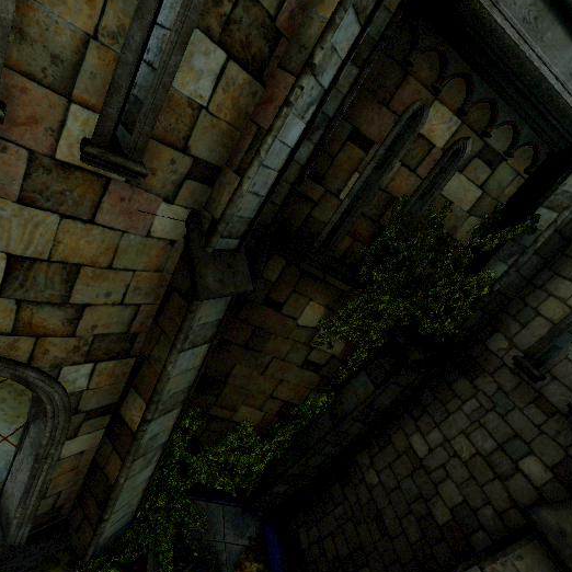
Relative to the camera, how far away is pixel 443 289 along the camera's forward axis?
6.48 m

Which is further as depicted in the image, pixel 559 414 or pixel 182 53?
pixel 559 414

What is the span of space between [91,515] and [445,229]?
24.7 ft

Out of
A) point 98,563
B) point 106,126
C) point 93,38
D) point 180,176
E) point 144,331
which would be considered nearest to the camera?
point 93,38

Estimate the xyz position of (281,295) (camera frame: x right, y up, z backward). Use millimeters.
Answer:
(-107, -181, -6162)

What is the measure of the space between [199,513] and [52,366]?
5.27m

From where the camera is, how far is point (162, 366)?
4152 millimetres

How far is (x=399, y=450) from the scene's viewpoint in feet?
20.9

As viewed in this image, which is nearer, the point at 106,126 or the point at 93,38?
the point at 93,38

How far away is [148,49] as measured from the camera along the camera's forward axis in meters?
2.82

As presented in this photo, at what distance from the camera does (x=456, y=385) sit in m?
6.18

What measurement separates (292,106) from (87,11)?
69.3 inches

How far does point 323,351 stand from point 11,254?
5351 millimetres

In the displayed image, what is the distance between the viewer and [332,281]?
6.32m

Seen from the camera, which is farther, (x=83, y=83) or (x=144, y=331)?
(x=144, y=331)

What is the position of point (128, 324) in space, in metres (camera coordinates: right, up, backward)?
(-1.90, -0.47, -4.07)

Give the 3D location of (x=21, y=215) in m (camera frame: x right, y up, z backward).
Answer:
(-2.13, 0.56, -2.71)

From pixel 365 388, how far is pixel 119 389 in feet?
14.4

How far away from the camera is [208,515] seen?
23.2 ft

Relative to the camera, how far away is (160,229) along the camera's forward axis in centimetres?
364

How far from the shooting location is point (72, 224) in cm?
298

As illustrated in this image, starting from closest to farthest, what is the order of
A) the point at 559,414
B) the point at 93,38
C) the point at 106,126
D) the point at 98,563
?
1. the point at 93,38
2. the point at 106,126
3. the point at 559,414
4. the point at 98,563

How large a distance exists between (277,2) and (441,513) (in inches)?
265
